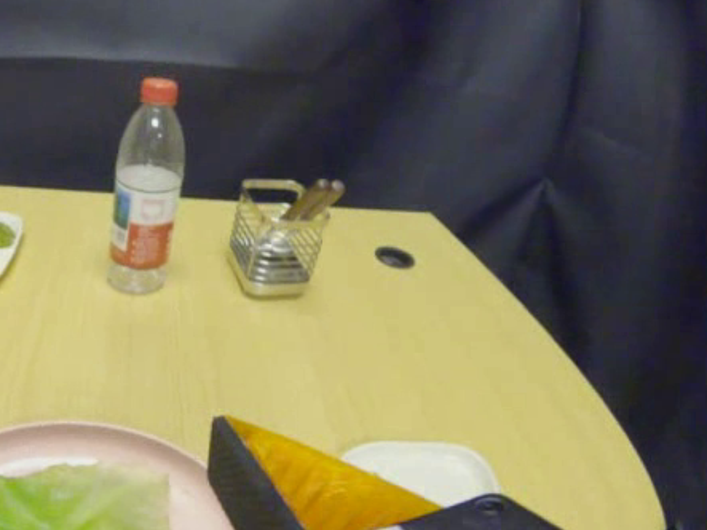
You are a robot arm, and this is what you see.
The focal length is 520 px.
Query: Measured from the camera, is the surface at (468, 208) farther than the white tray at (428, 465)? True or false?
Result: true
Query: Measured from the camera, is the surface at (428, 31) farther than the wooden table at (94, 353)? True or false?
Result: true
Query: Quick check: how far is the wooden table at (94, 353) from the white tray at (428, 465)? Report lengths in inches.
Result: That's roughly 11.8 in.
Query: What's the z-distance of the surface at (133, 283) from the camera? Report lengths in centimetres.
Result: Depth: 47.3 cm.
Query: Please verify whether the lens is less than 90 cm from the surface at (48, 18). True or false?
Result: true
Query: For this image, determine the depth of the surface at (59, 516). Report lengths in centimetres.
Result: Roughly 22.6 cm.
